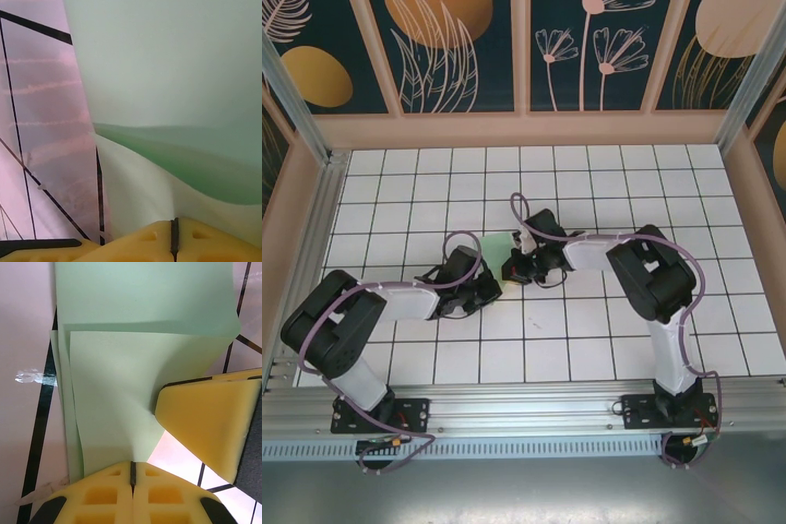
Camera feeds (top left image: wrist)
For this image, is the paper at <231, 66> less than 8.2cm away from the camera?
Yes.
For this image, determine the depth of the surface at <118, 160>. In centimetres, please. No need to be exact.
Approximately 11cm.
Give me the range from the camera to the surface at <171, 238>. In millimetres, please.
Approximately 77mm.
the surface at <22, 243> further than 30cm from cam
No.
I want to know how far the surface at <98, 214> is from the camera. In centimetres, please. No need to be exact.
Approximately 14cm.
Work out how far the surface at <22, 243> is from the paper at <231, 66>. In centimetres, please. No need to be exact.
Approximately 12cm.
